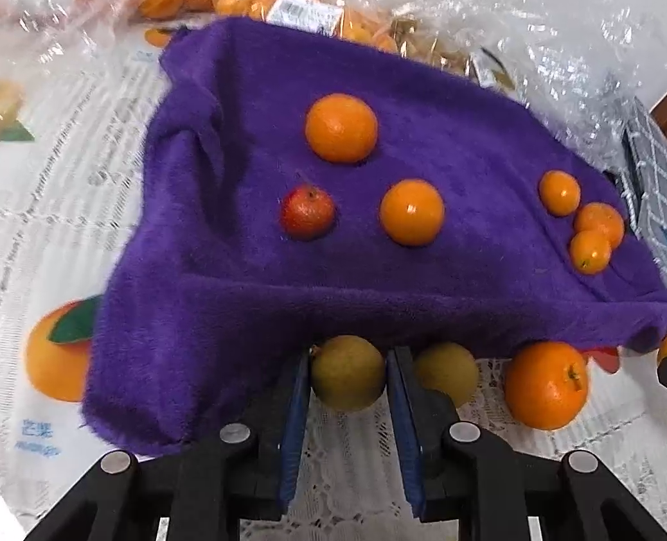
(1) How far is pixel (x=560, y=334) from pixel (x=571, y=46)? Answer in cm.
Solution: About 30.1 centimetres, straight-line.
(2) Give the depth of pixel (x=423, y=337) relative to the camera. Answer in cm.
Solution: It's 14.7 centimetres away.
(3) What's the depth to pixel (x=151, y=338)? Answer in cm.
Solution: Estimated at 11.1 centimetres.
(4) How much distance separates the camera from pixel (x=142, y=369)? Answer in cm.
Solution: Close to 11.0 centimetres.
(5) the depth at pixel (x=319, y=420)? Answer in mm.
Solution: The depth is 139 millimetres.
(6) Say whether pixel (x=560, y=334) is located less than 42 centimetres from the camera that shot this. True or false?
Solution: true
